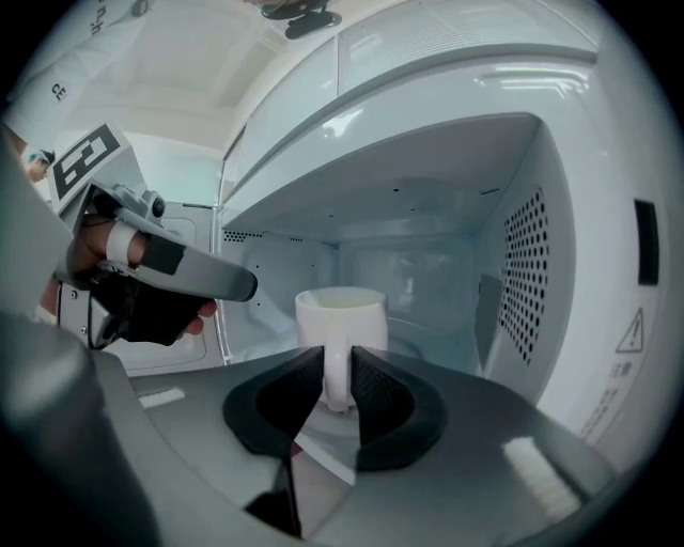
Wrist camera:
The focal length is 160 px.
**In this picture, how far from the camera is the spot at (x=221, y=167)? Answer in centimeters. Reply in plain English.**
The spot at (x=221, y=167) has a depth from the camera of 192.7 cm.

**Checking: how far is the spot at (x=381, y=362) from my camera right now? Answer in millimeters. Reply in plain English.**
Relative to the camera, the spot at (x=381, y=362) sits at a depth of 75 mm.

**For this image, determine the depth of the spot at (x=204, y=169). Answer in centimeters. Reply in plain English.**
The z-distance from the camera to the spot at (x=204, y=169) is 173.9 cm.

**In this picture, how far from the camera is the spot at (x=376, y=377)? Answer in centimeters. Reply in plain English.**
The spot at (x=376, y=377) is at a depth of 7.1 cm.

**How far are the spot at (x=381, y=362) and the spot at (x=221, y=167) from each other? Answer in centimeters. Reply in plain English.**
Taking depth into account, the spot at (x=381, y=362) and the spot at (x=221, y=167) are 314.2 cm apart.

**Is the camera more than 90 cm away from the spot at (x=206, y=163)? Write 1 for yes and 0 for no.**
1

